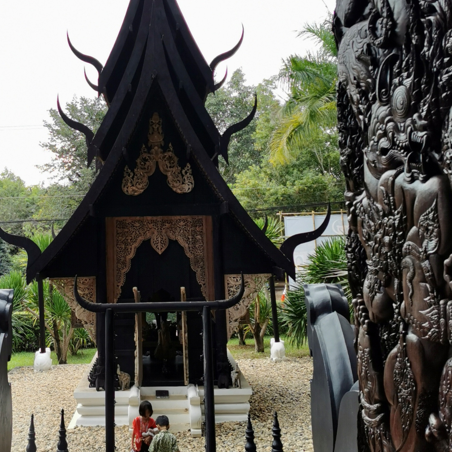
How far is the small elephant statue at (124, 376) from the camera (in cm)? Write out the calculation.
Edges: (119, 365), (124, 390)
Actual size ~ 36.1 cm
Size in pixels = sqrt((124 - 119)**2 + (390 - 365)**2) = 25 px
Focal length ~ 580 px
Depth = focal length * actual size / size in pixels = 580 * 36.1 / 25 = 837.5 cm
